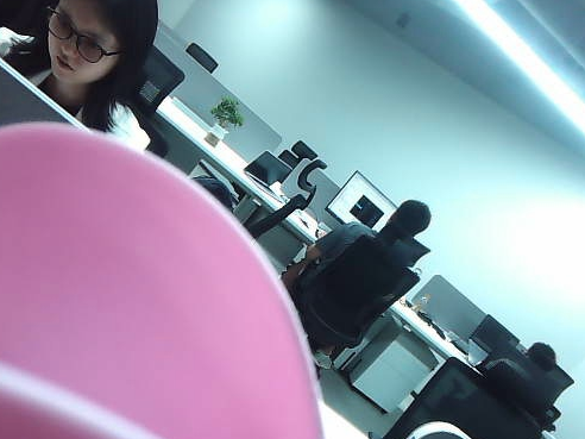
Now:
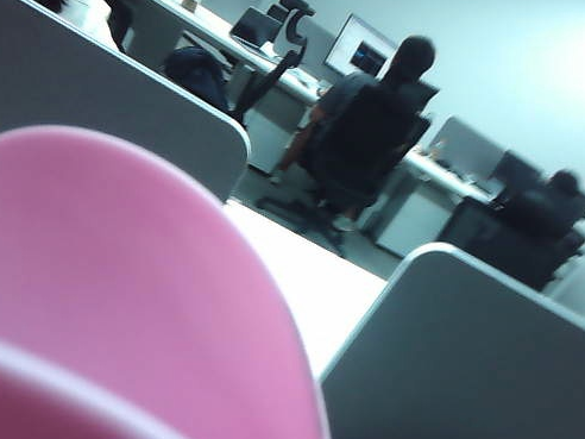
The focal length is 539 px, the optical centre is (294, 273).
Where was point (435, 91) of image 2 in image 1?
[426, 250]
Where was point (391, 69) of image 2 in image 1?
[388, 225]
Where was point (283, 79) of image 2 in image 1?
[288, 218]
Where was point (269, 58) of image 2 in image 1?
[276, 197]
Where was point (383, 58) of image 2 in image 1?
[380, 213]
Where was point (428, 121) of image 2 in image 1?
[417, 277]
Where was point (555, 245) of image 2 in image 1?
[530, 419]
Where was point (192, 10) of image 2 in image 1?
[213, 144]
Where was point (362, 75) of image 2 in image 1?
[360, 225]
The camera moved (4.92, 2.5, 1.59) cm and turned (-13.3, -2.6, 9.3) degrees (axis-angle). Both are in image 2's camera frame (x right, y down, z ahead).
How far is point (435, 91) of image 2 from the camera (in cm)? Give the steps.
Same point in image 1: (426, 250)
Lens distortion: small
Corrected for the turn = (426, 250) rotated by (13.3, 2.6, -9.3) degrees = (442, 96)
Shift in x = 442 − 435 = 7 px, too small to triangulate
Depth by eye ≈ 293.9 cm
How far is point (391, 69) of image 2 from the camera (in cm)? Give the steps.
Same point in image 1: (388, 225)
Lens distortion: small
Corrected for the turn = (388, 225) rotated by (13.3, 2.6, -9.3) degrees = (399, 75)
Shift in x = 399 − 391 = 8 px, too small to triangulate
Depth by eye ≈ 287.0 cm
